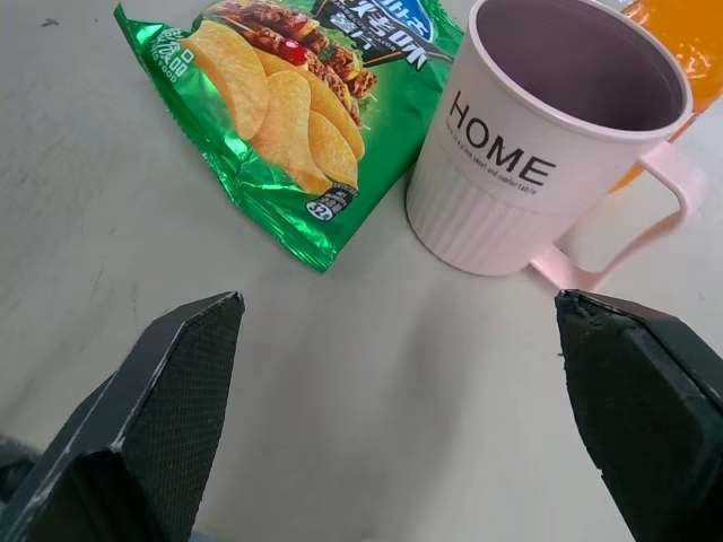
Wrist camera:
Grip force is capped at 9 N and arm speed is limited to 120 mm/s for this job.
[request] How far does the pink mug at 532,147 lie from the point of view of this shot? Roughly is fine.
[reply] 0.15 m.
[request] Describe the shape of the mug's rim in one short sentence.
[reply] The mug's rim is round.
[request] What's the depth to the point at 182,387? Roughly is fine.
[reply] It's 0.07 m away.
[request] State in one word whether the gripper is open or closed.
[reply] Open
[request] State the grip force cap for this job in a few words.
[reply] 9 N
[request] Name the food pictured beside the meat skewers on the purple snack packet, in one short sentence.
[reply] The packet is green, not purple, and it pictures potato chips beside the skewers.
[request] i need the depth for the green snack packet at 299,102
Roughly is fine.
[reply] It's 0.20 m away.
